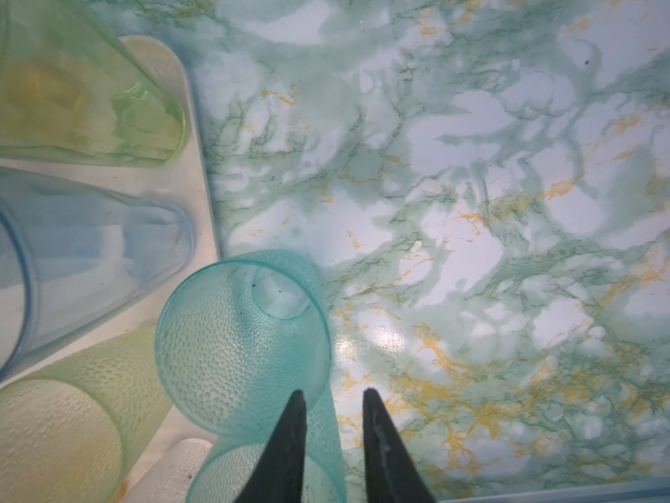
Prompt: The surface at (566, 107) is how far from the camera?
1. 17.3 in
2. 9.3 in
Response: 2

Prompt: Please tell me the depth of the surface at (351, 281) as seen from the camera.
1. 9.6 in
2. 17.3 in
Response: 1

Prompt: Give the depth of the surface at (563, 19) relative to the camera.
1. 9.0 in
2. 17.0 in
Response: 1

